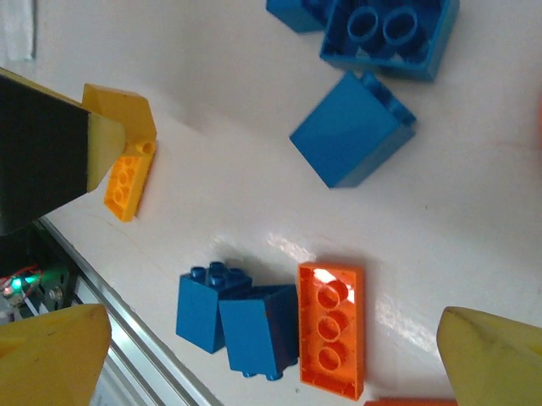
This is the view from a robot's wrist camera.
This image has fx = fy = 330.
the red-orange three-stud plate depth from viewpoint (inches) = 6.6
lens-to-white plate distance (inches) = not in the image
